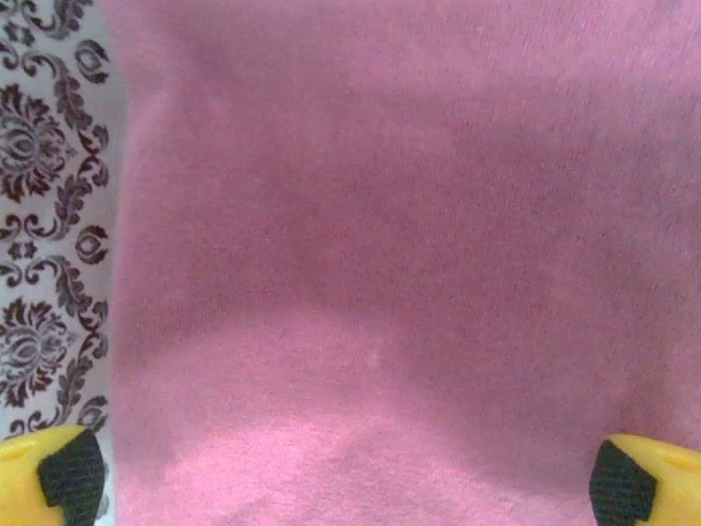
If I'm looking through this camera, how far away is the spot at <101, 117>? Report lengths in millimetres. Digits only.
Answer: 175
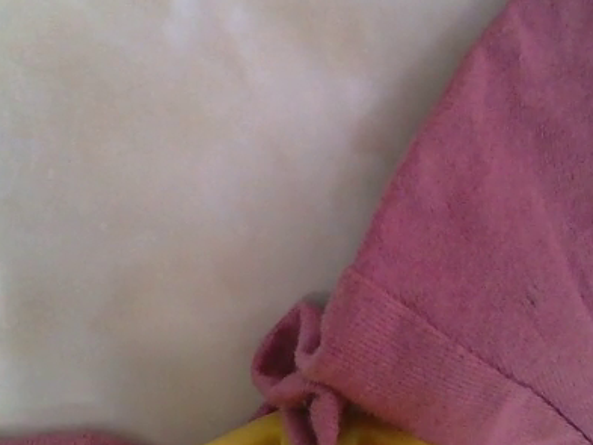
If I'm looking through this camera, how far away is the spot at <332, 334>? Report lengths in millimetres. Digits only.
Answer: 80
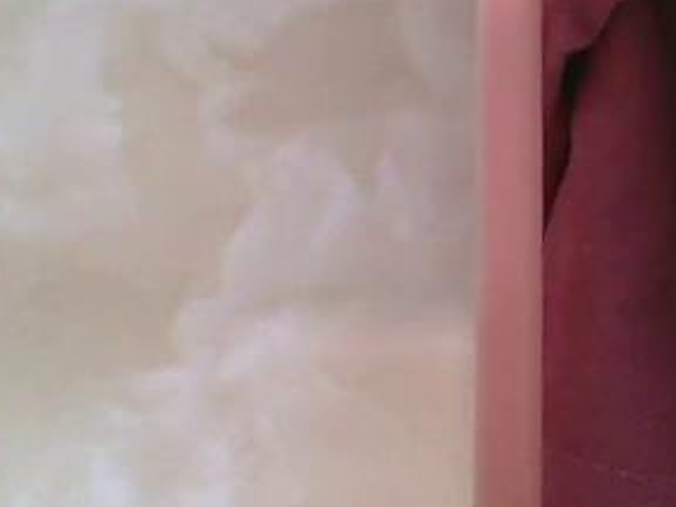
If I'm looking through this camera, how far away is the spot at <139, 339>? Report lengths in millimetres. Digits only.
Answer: 172
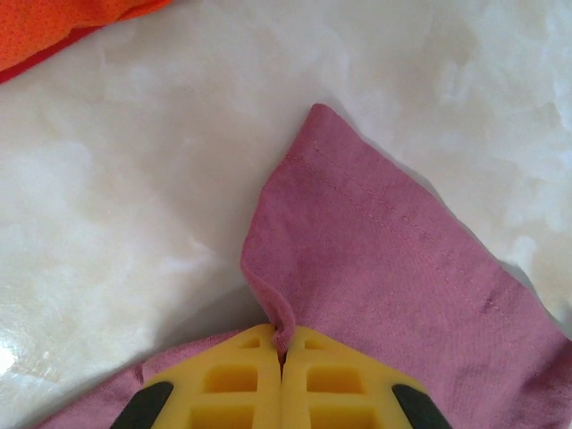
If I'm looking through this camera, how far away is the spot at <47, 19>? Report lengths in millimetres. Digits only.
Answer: 84
